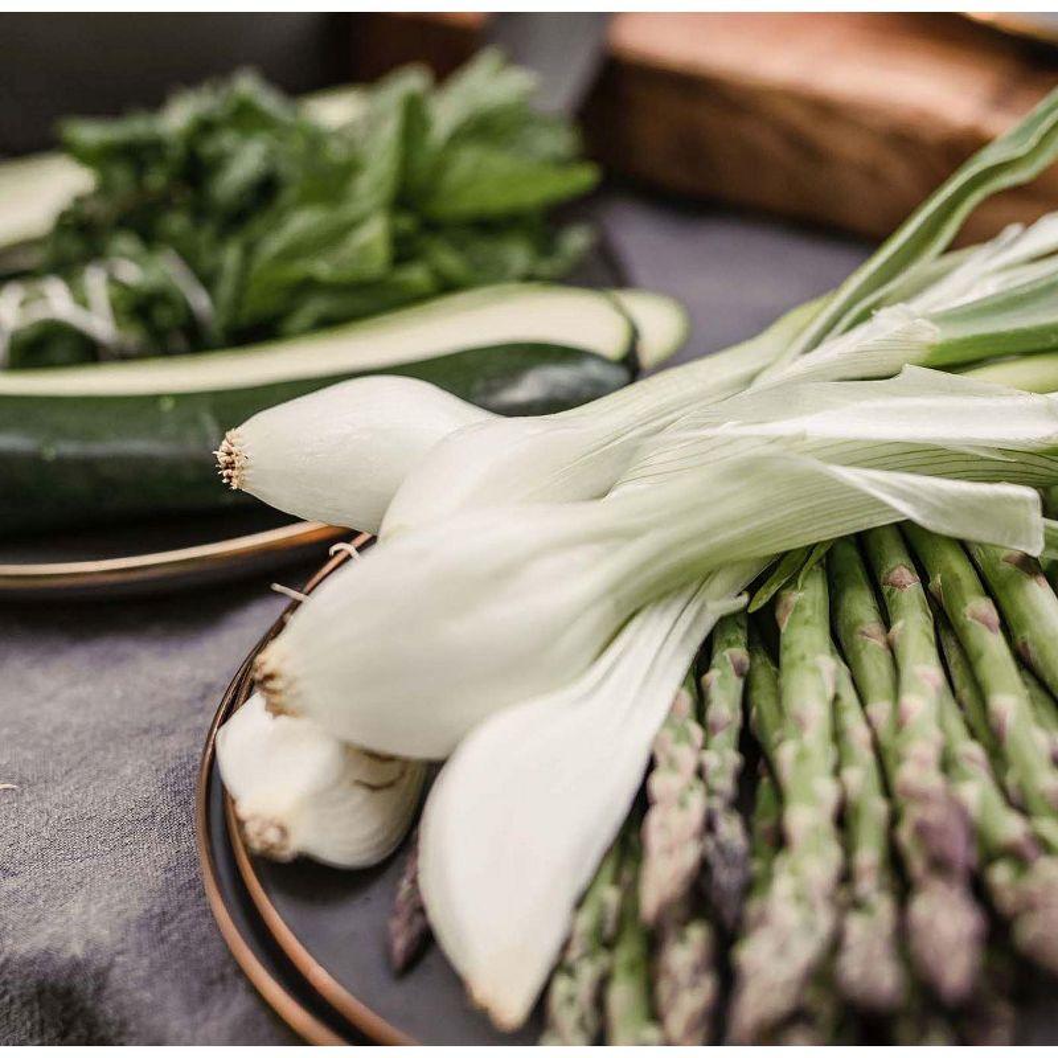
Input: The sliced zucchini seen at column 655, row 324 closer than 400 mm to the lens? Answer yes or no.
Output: No.
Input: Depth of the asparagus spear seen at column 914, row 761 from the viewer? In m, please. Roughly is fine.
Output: About 0.35 m.
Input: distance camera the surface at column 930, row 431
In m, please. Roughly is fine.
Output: About 0.40 m.
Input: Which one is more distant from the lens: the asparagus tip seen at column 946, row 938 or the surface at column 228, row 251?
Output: The surface at column 228, row 251.
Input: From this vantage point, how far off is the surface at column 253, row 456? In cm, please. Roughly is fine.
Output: About 42 cm.
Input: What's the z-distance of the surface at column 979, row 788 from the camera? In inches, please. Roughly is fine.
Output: About 14 in.
